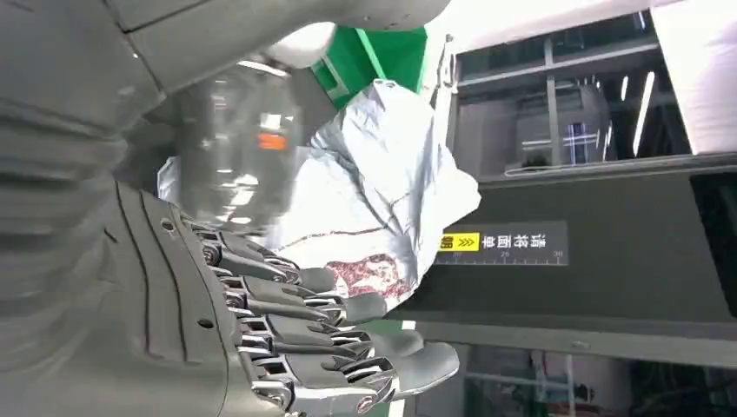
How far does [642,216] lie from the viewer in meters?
0.35

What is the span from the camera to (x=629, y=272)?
32.7 cm

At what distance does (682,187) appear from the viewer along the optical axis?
0.35 m

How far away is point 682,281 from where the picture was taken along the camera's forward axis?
1.010 ft

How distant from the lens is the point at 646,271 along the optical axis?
323 mm

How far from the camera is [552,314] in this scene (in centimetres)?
33.4

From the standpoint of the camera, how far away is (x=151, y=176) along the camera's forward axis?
0.962 feet

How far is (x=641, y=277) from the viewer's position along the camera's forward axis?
1.053ft
